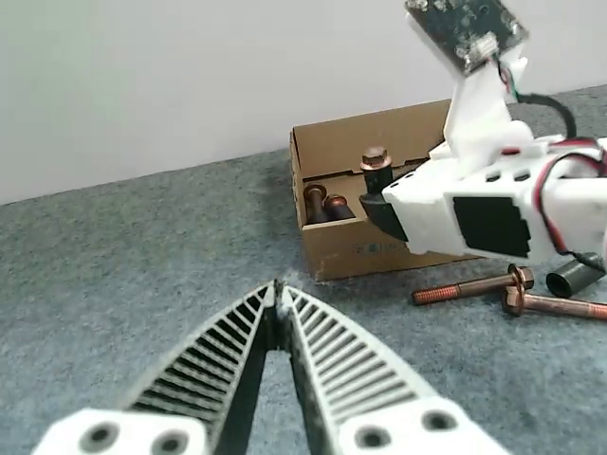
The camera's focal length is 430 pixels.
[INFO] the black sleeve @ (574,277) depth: 26.4 cm
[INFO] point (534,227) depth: 16.0 cm
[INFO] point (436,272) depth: 30.3 cm
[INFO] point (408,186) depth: 21.4 cm
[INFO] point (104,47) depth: 39.9 cm
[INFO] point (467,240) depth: 18.9 cm
